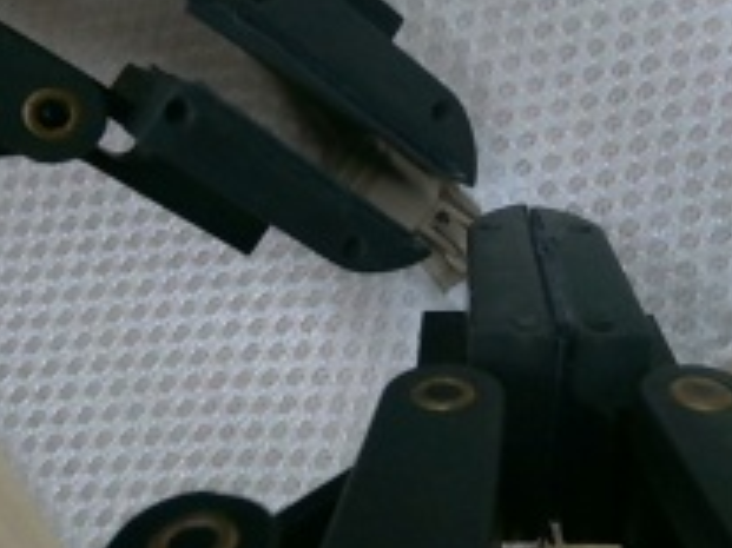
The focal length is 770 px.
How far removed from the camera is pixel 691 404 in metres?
0.058

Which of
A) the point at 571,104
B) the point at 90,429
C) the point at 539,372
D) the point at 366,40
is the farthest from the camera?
the point at 90,429

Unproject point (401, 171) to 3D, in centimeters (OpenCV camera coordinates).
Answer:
(0.5, -1.4, 10.7)

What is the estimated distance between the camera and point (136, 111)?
0.272 feet

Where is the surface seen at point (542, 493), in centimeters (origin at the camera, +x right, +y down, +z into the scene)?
(1.6, 2.0, 6.9)

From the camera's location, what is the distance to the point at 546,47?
113 millimetres

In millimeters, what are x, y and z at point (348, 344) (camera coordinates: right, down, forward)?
(-2, 11, 120)

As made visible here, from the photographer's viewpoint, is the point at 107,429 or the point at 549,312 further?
the point at 107,429

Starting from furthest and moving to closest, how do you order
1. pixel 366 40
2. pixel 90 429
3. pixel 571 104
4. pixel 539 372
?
1. pixel 90 429
2. pixel 571 104
3. pixel 366 40
4. pixel 539 372

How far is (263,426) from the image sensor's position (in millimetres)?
123

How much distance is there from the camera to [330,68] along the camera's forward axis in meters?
0.088

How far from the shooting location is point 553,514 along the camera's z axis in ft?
0.230

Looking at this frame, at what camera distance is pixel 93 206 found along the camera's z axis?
133 mm

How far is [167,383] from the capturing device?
0.128 m

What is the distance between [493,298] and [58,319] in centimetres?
9.0

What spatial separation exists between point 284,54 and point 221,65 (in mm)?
44

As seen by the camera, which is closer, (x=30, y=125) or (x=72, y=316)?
(x=30, y=125)

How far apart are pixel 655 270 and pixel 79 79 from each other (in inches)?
3.02

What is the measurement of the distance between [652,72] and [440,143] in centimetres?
3.6

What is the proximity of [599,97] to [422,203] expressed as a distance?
1.23 inches

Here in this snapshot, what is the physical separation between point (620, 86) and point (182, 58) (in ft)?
0.233

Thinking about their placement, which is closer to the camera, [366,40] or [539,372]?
[539,372]

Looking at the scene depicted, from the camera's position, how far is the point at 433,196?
0.108 metres
